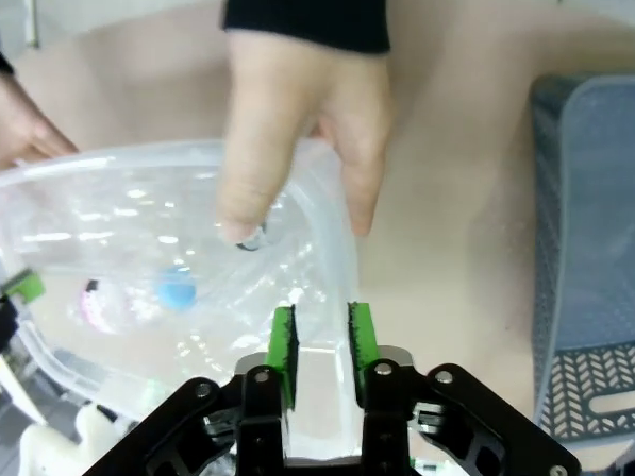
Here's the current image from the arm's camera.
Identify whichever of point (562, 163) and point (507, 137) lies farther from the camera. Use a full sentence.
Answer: Ranking point (562, 163) and point (507, 137) by depth, the farther comes out as point (507, 137).
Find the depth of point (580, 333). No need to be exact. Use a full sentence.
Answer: Along the camera's viewing axis, point (580, 333) is 329 mm out.
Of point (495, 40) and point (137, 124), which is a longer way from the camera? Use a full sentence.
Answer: Of the two, point (495, 40) and point (137, 124), the farther is point (137, 124).
